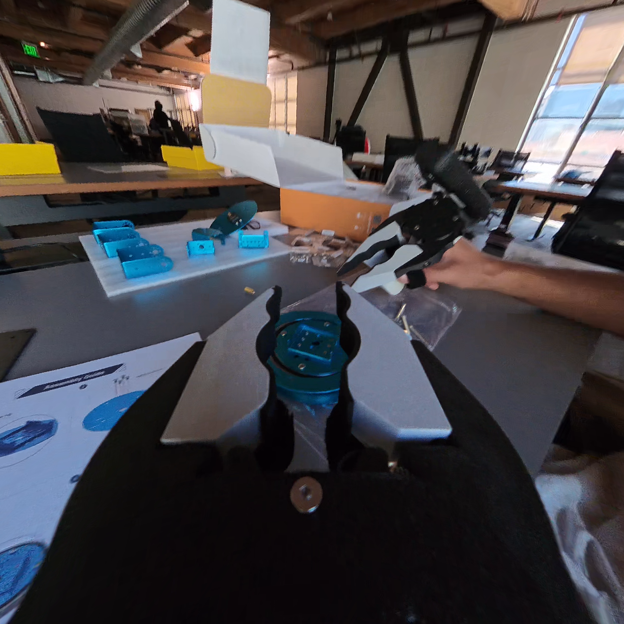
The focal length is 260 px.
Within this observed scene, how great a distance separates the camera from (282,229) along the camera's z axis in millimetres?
584

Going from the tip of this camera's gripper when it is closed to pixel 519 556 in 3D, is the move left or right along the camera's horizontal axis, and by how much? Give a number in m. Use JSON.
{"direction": "right", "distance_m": 0.035}

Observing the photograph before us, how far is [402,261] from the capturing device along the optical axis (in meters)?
0.316

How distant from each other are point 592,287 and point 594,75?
657.8 cm

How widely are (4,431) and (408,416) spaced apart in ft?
0.905

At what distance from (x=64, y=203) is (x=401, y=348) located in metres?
1.406

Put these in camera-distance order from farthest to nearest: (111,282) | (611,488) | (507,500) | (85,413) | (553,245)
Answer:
(553,245), (111,282), (611,488), (85,413), (507,500)

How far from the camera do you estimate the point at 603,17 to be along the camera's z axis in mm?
3819

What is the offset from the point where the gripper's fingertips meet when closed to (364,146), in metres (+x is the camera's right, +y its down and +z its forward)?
(0.745, -2.330, 3.562)

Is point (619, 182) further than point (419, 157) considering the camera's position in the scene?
Yes

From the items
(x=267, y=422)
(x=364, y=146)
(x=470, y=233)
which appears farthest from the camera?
(x=364, y=146)

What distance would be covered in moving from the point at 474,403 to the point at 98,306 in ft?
1.311

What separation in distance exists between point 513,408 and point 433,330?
0.115 meters

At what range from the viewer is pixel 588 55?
4.026m

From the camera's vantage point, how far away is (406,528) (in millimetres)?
45

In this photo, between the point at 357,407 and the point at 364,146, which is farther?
the point at 364,146

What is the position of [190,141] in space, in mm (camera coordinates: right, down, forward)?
(-2195, -3075, 4722)

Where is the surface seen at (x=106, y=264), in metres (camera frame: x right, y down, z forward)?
(-0.327, -0.076, 0.417)

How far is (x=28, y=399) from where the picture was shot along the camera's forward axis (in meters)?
0.208

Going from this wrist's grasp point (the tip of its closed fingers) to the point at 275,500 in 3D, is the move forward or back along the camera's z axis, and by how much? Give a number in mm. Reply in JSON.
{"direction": "back", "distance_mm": 104}

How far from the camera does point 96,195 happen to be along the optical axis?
1.107 m

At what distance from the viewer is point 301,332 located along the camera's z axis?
27.3cm

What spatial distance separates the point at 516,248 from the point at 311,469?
2.376 ft

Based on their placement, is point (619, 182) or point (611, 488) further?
point (619, 182)

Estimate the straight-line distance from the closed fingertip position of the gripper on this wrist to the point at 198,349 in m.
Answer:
0.079

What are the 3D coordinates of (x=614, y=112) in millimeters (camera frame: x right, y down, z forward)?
(4667, -3074, 4036)

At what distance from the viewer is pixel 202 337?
0.947 feet
